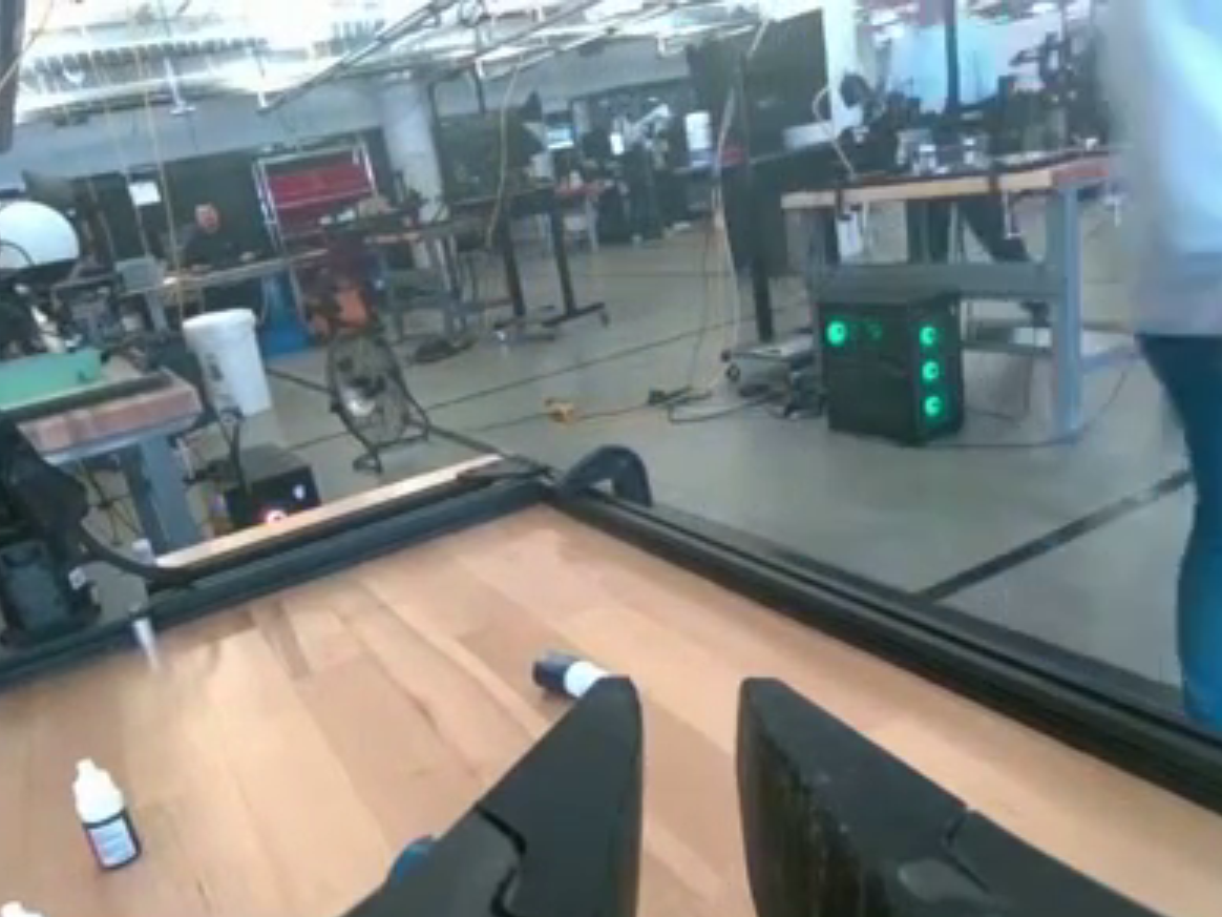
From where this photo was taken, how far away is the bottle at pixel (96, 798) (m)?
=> 0.44 metres
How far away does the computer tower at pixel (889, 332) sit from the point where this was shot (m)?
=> 3.37 metres
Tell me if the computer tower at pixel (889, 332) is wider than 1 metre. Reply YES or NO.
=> NO
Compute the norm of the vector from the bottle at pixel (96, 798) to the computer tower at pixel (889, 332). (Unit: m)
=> 3.28 metres
